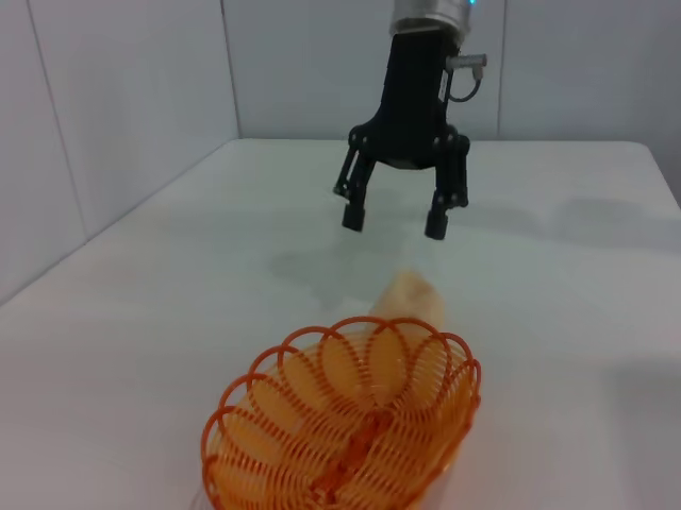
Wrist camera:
What distance is the surface at 226,308 from the camera at?
[A] 54 cm
[B] 110 cm
[C] 26 cm
[D] 13 cm

A

Estimate the camera's range to the basket @ 367,434.
[A] 38 cm
[B] 81 cm

A

100 cm: is the surface at 663,237 farther than that from the camera?
[A] No
[B] Yes

A

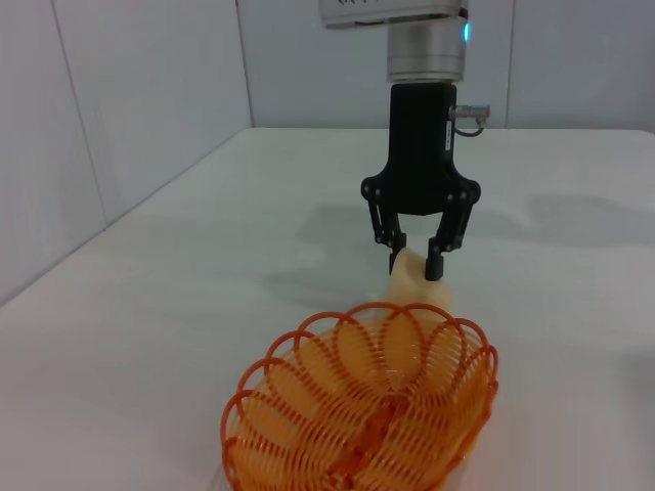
What distance is the surface at 310,322 from the camera at?
[A] 22 cm
[B] 44 cm

B

Estimate the camera's range to the pastry @ 420,293.
[A] 47 cm
[B] 73 cm
[C] 30 cm
[D] 113 cm

A

10 cm: is the surface at 246,414 farther than that from the camera?
[A] No
[B] Yes

B

